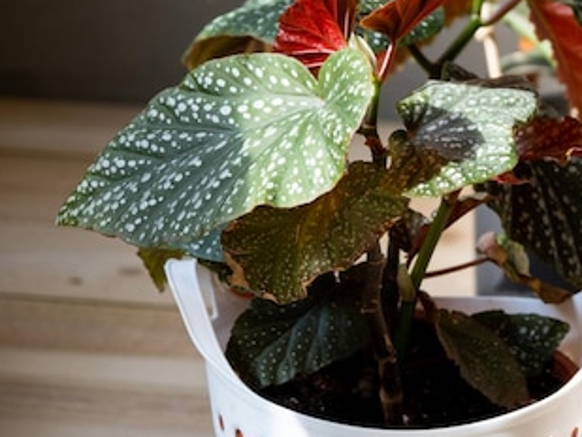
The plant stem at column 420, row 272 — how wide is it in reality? 0.6 cm.
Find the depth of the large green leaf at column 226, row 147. 88.9 cm.
